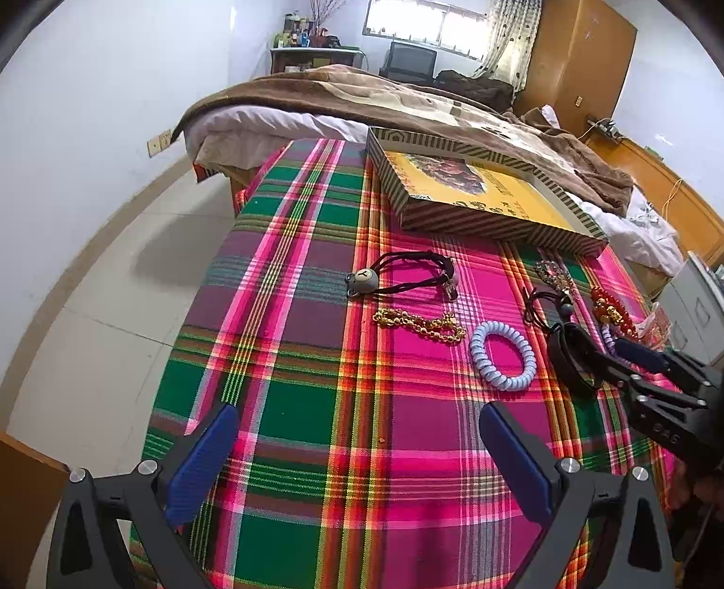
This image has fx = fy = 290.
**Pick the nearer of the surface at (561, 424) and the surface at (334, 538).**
surface at (334, 538)

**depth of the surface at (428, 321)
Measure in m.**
0.191

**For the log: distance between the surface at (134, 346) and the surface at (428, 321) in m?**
0.849

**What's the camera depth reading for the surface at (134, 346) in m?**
0.647

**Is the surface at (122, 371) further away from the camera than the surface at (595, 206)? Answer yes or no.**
no

